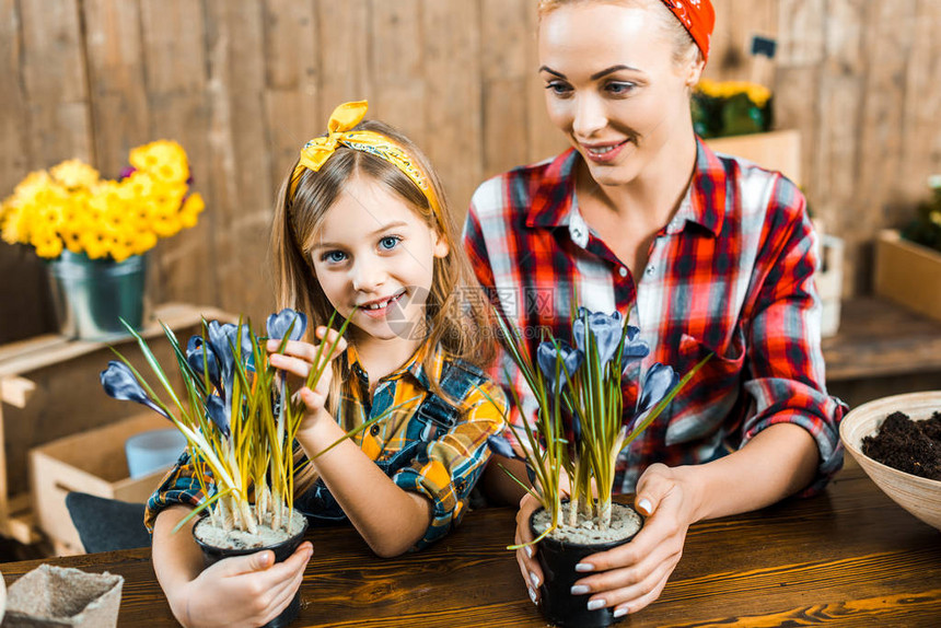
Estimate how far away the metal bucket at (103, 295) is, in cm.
250.6
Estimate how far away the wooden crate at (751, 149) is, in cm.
288.9
